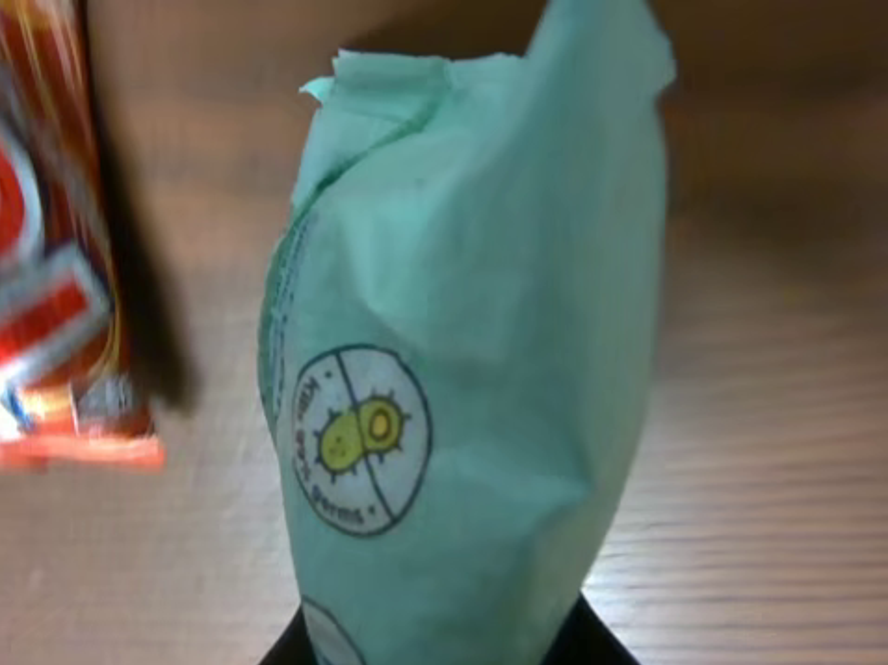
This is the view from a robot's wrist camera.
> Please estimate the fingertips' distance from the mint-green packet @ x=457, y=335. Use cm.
5.1 cm
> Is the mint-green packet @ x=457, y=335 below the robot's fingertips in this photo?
no
